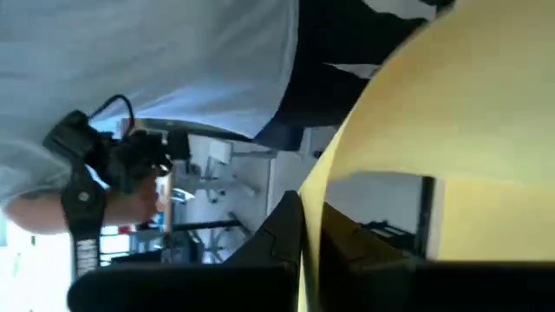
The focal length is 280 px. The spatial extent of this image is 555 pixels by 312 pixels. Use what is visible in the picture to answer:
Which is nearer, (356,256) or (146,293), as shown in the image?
(146,293)

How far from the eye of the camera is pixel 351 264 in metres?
0.057

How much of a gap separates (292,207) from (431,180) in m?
0.347

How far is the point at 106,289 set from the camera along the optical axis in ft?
0.111

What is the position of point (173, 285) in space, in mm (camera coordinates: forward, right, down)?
(34, -13, 16)

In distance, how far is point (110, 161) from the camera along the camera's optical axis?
1.146 ft

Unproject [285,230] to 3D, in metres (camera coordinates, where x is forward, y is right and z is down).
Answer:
(0.071, 0.002, 0.019)

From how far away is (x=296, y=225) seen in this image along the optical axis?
0.075m

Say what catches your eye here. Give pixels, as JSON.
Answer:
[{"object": "yellow sheet", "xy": [434, 130]}]

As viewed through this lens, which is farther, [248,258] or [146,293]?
[248,258]

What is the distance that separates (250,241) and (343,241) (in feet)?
0.072

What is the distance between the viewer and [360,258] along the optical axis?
0.059m

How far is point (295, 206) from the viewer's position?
0.089 meters

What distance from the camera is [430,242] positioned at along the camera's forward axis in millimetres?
370

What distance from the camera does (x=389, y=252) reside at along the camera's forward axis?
6.2cm

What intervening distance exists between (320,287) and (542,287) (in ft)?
0.165
